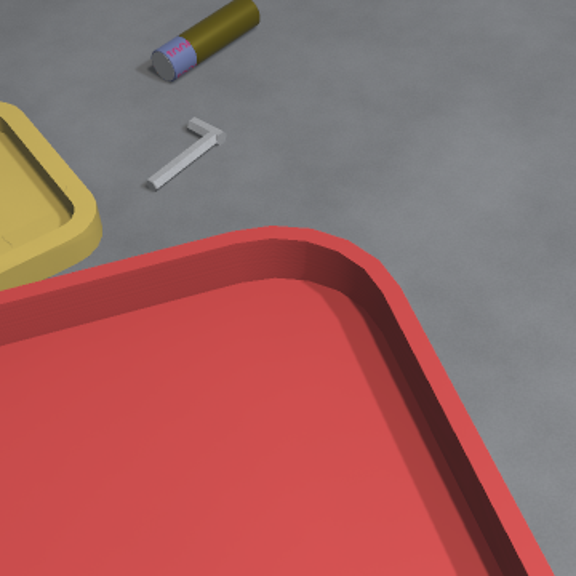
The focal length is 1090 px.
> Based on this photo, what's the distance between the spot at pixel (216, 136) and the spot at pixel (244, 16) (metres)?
0.07
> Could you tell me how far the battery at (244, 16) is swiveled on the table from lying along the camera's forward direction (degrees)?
46
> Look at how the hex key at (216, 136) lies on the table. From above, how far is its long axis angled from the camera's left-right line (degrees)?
50
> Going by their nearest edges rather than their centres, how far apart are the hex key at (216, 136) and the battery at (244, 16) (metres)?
0.03
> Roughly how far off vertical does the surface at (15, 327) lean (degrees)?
0
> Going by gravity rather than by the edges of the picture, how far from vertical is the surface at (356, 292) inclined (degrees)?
1
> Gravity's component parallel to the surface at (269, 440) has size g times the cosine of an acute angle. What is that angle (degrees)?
90
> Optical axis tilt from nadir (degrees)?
43
